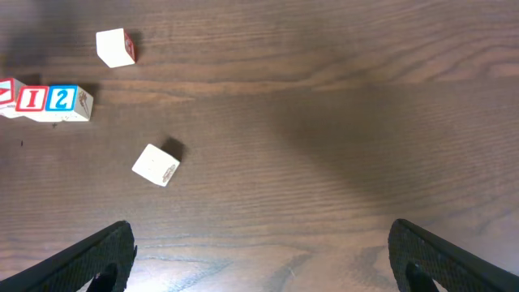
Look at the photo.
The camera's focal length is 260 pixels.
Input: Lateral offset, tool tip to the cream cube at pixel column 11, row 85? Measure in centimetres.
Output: Approximately 25.9 cm left.
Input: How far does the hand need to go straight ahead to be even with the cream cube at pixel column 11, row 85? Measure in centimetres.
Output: 20.1 cm along the approach axis.
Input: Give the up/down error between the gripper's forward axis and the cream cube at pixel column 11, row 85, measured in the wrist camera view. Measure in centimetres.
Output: Nudge it 1.4 cm up.
